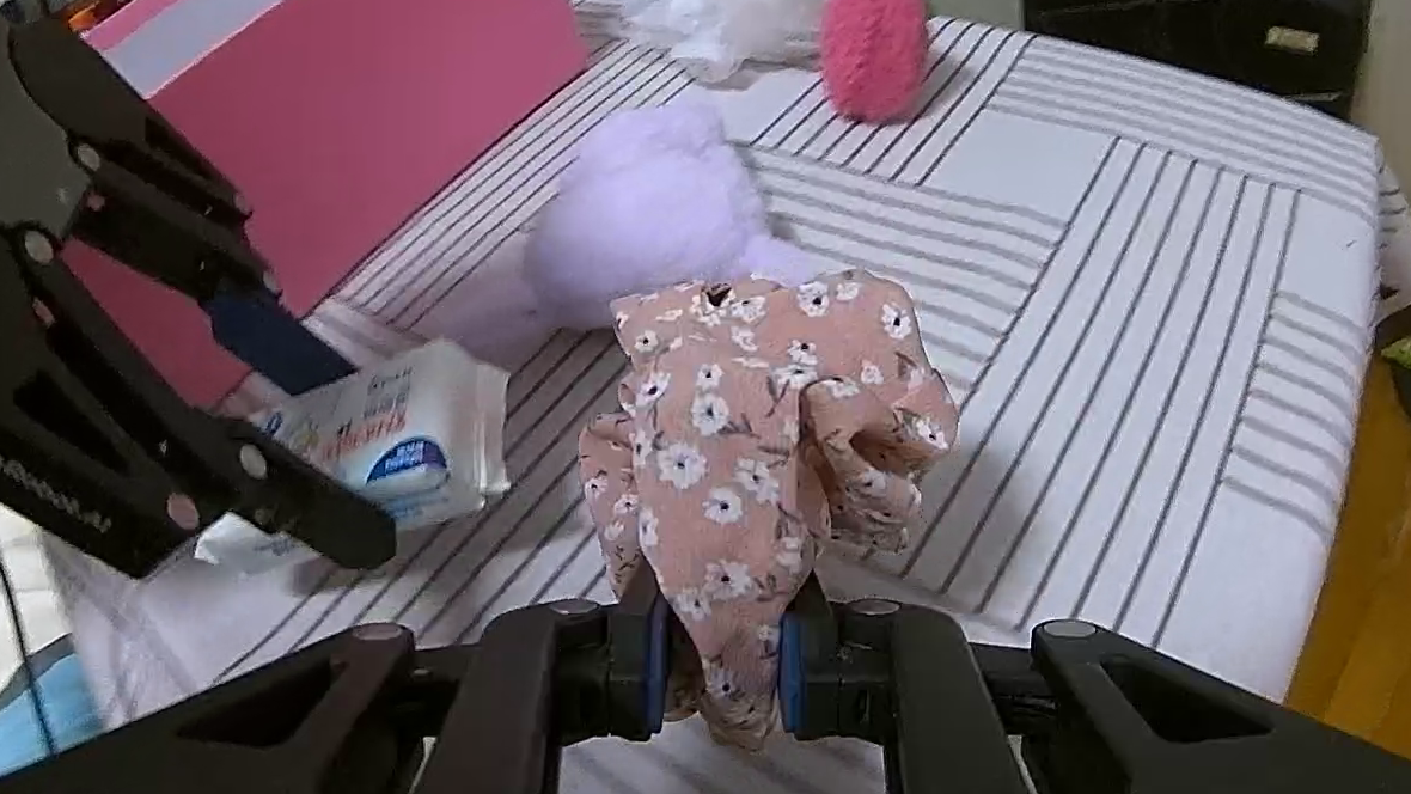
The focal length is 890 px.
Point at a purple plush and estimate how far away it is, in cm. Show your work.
Pixel: (660, 202)
Opposite edges: (529, 240), (756, 186)
Size in pixels = √((756 − 529)² + (240 − 186)²) = 233 px
Real size ≈ 7.2 cm
Depth = focal length × real size ÷ size in pixels = 890 × 7.2 ÷ 233 = 27.5 cm
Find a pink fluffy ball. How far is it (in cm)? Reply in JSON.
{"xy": [873, 36], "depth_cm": 30.3}
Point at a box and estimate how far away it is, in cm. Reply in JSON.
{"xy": [368, 36], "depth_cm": 30.5}
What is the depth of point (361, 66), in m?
0.307
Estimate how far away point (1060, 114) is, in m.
0.314
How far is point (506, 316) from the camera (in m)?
0.294
